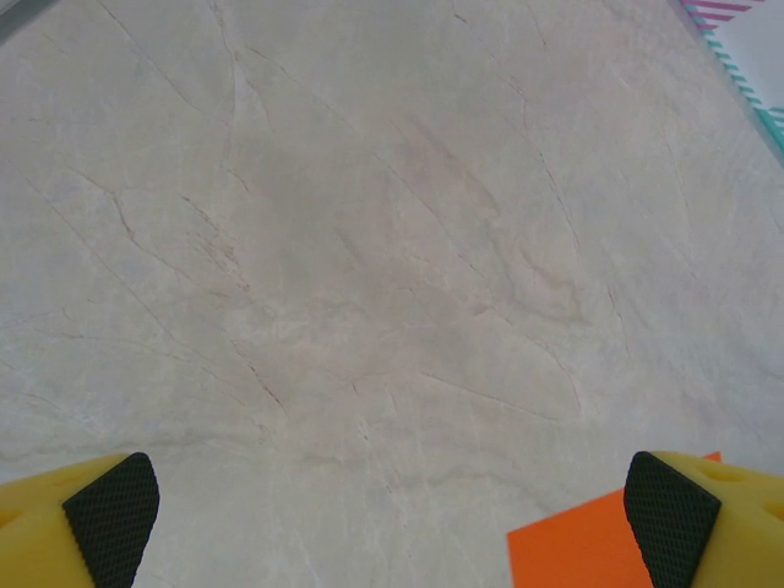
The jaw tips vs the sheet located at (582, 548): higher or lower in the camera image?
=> higher
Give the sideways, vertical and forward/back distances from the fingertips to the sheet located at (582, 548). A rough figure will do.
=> 13 centimetres to the right / 21 centimetres down / 14 centimetres forward
